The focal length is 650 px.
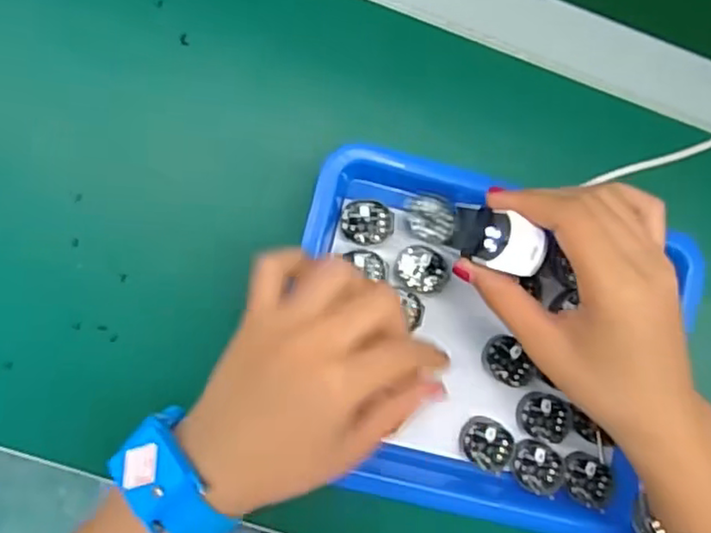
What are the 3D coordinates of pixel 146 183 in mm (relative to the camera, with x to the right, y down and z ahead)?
(-115, -46, 356)

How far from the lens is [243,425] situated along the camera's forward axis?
0.280 meters

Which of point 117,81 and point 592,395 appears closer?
point 592,395

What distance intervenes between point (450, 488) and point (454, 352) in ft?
0.240

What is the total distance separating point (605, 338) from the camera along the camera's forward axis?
0.269 m

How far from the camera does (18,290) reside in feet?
1.151

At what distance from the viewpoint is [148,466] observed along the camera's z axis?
27.1 cm

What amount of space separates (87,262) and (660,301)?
0.283 meters

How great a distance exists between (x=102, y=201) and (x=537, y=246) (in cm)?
22.9

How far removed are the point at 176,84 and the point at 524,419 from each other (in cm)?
26.8

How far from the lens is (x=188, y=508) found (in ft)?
0.892

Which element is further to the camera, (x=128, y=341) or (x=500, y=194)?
(x=128, y=341)

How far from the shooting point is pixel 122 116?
350 mm

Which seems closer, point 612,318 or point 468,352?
point 612,318

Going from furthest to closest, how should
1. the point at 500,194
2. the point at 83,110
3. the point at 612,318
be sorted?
the point at 83,110
the point at 500,194
the point at 612,318

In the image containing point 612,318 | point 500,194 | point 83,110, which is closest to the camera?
point 612,318

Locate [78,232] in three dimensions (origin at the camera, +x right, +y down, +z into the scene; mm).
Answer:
(-148, -19, 349)

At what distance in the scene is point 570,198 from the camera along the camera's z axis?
0.273 metres

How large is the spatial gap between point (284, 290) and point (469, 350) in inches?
4.99

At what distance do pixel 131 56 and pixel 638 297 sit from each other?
28.2 cm

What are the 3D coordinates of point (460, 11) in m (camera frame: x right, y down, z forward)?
(0.061, -0.148, 0.364)

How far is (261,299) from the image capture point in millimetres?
296

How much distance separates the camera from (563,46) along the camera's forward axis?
0.362m
